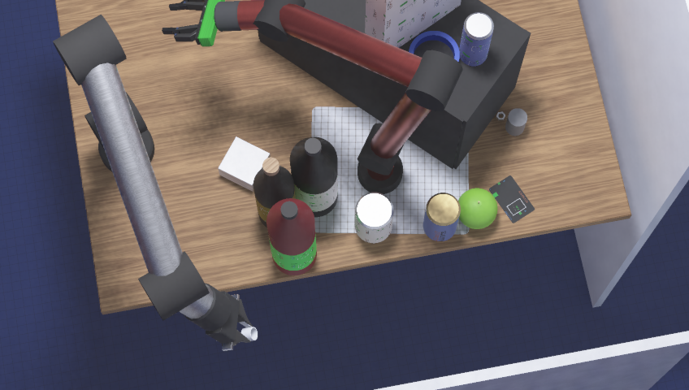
Compute the norm of the vector from the can seen at [441, 216] to the bottle seen at [292, 236]. Give it in feet. No need to be exact. Tell me briefly.
Answer: Estimated: 1 ft.
Does the camera see the point at [540, 240] at a greater distance than the bottle seen at [292, 236]?
Answer: Yes.
Compared with the point at [427, 62], is the can seen at [441, 216] closer to the camera?
Answer: No.
Could you tell me how far apart the point at [143, 184] and the card seen at [512, 199] really are? Give it in feet. No need to be exact. Tell me briefly.
Answer: Estimated: 3 ft.
How do the point at [143, 184] and the point at [171, 19] compare, which is closer to the camera? Tell me briefly.
Answer: The point at [143, 184] is the nearer one.
The point at [171, 19] is how far from the point at [540, 240]? Give it in feet. No need to be exact. Tell me briefly.
Answer: Best guess: 4 ft.
The point at [385, 178] is how far from the point at [427, 62]? Give it in feet. No need to be exact. Tell me briefly.
Answer: It comes to 2 ft.
How long would a straight line from the point at [292, 46] to the point at [590, 65] be? Give it in feet. No need to be exact. Tell me briefly.
Answer: The distance is about 2 ft.
